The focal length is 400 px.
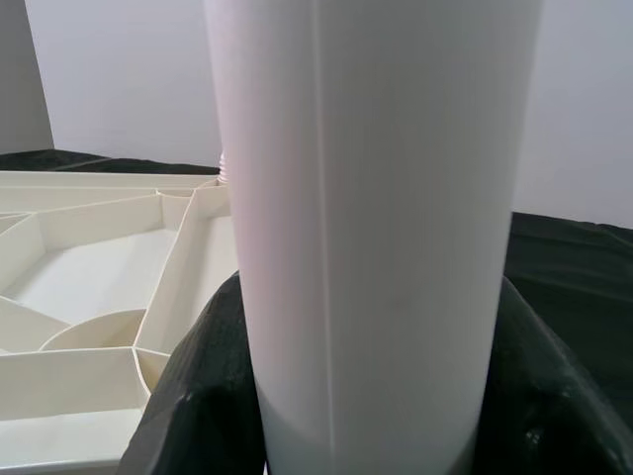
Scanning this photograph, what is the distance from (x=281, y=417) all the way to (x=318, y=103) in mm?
45

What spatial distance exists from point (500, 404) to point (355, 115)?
0.147ft

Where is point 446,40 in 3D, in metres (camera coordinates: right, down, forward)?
(0.015, -0.022, 0.046)

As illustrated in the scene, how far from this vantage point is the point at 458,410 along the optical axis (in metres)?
0.056

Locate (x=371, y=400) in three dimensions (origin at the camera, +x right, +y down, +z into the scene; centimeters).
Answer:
(0.7, 2.3, 5.4)

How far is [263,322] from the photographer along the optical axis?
5.7 cm

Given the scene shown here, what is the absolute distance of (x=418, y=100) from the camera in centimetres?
4.8

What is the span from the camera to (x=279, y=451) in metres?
0.062

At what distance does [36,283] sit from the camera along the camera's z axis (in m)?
0.242

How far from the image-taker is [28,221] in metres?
0.281

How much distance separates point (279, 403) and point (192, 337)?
0.66 inches

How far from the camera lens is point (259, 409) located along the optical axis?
61mm

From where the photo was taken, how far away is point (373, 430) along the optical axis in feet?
0.180
